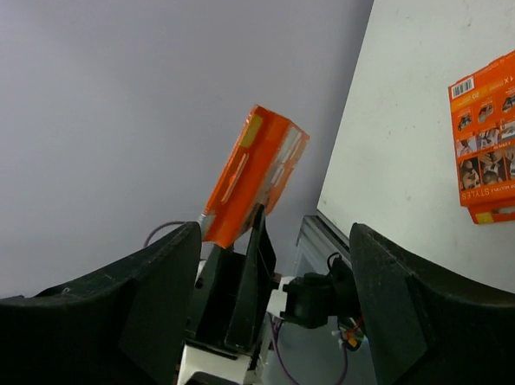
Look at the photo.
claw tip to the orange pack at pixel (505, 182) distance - 14 inches.
